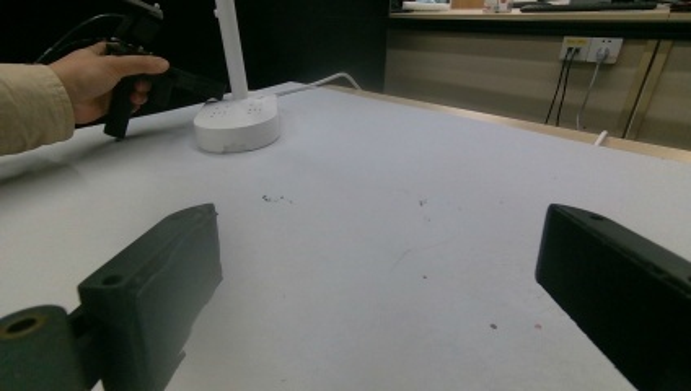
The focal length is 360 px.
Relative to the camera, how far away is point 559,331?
0.172 metres

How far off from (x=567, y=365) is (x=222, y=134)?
1.150 feet

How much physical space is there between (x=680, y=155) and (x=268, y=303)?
17.44 inches

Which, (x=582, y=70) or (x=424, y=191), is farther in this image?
(x=582, y=70)

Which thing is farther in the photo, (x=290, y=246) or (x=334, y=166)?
(x=334, y=166)

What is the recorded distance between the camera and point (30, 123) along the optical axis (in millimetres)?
328

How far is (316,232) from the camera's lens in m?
0.255

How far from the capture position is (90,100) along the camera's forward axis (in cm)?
38.2

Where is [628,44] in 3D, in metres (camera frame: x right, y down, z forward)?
(0.921, -0.489, 1.143)

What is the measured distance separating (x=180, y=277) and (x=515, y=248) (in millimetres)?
215

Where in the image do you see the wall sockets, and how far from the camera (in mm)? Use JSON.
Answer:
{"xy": [592, 49], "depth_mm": 1201}

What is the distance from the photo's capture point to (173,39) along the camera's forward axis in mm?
824

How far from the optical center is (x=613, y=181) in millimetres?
303

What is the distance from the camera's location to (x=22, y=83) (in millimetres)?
319

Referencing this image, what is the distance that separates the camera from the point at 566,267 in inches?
3.28

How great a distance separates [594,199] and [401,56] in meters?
1.586

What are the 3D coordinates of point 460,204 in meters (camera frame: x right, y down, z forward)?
(0.091, 0.007, 0.281)

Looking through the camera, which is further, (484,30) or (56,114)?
(484,30)
